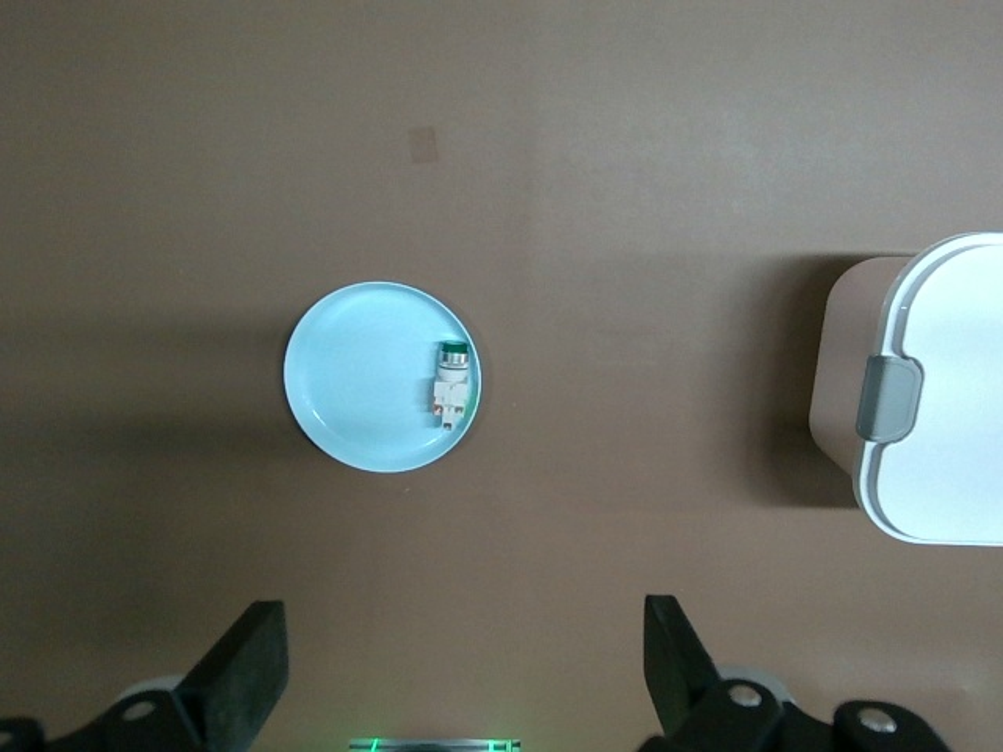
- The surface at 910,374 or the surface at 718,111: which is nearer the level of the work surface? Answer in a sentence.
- Of the surface at 910,374 and the surface at 718,111, the surface at 718,111 is lower.
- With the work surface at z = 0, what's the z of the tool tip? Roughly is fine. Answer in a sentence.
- The fingertips are 43 cm off the work surface.
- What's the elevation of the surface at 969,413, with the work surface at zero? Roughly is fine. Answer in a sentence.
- The surface at 969,413 is 15 cm above the work surface.
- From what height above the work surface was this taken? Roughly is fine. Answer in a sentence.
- The lens's height over the work surface is 57 cm.
